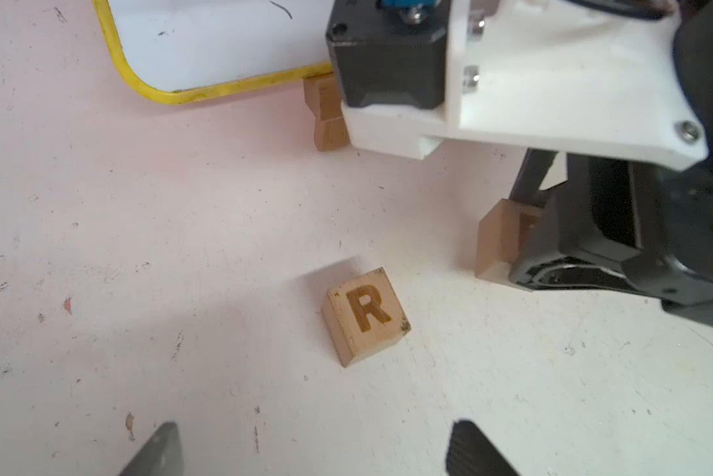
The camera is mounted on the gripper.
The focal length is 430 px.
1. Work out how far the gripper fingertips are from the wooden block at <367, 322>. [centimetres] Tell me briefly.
approx 9.7cm
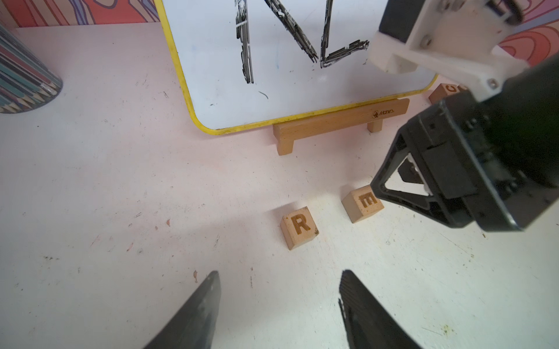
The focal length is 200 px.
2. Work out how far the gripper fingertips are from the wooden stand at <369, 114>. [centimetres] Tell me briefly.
approx 22.8cm
